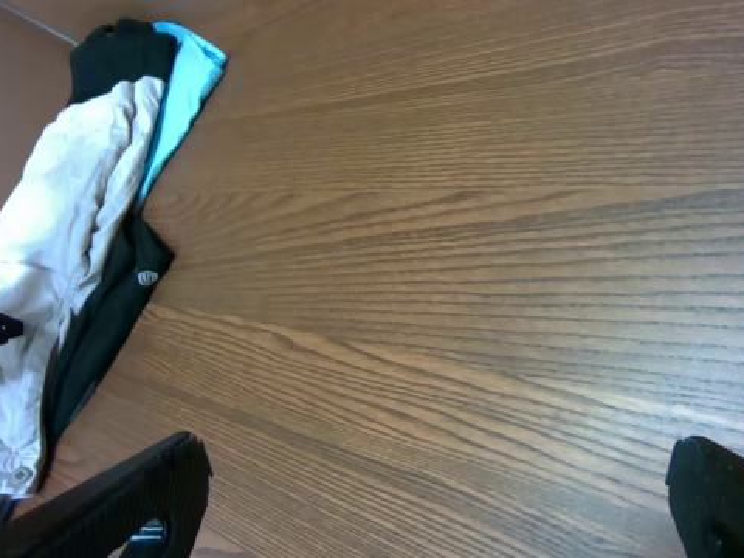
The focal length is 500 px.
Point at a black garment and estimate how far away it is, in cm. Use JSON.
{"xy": [140, 258], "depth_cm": 52.1}
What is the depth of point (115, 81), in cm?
65.5
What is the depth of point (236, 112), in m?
0.546
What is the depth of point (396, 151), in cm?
40.8
